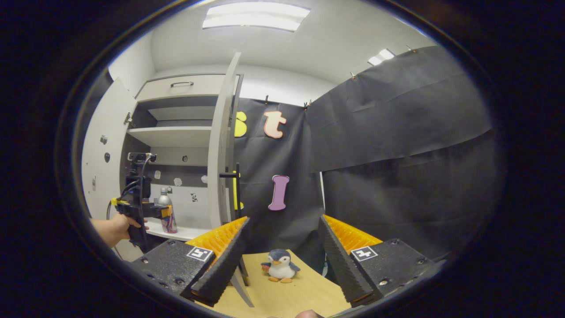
<question>Camera-to-point (x=361, y=246) range? I need it in meters. Leave out the unit.</question>
<answer>0.08</answer>
<question>In terms of distance from the camera, by what margin does point (x=292, y=234) exceed point (x=235, y=120)? I need it in meters. Leave out the unit.</question>
<answer>0.58</answer>
<question>what is distance of point (x=166, y=185) to the camera
I need it in meters. Leave out the unit.</question>
<answer>0.57</answer>
<question>How far is point (x=356, y=199) from point (x=235, y=120)? I need it in meters. Leave out the unit.</question>
<answer>0.85</answer>
<question>Which one is closer to the lens, point (x=356, y=199) or point (x=216, y=158), in this image?</question>
<answer>point (x=216, y=158)</answer>
<question>Point (x=376, y=224): less than 0.4 meters from camera? Return a boolean.</question>
<answer>False</answer>
